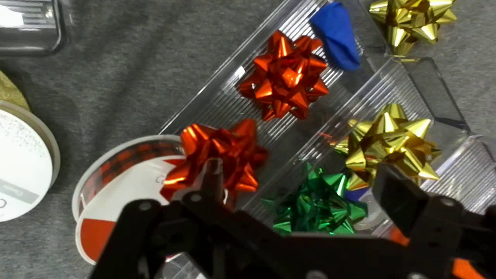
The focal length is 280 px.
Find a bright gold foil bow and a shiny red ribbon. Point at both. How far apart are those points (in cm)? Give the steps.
Bright gold foil bow: at (386, 140), depth ≈ 19.3 cm
Shiny red ribbon: at (285, 86), depth ≈ 20.2 cm
Offset in the image plane ≈ 7.8 cm
Depth offset = 20.2 - 19.3 = 0.9 cm
Distance = √(offset in the image plane² + depth offset²) = √(7.8² + 0.9²) = 7.9 cm
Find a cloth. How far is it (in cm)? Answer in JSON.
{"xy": [105, 90], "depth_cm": 20.3}
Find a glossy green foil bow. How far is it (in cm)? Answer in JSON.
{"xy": [314, 210], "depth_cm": 20.2}
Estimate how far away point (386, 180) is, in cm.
14.8
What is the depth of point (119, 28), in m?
0.194
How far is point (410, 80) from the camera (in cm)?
26.5
